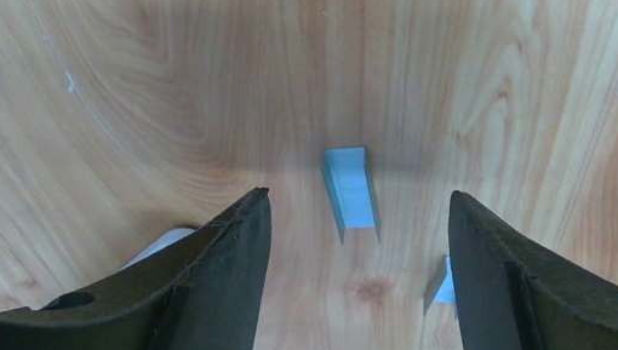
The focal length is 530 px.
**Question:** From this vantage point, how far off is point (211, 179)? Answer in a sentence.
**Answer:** I'd estimate 6.7in.

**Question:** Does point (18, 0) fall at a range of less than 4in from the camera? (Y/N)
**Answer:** N

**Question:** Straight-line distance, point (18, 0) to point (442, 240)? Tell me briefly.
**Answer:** ~5.6in

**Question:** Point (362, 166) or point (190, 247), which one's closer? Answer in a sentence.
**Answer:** Point (190, 247) is nearer.

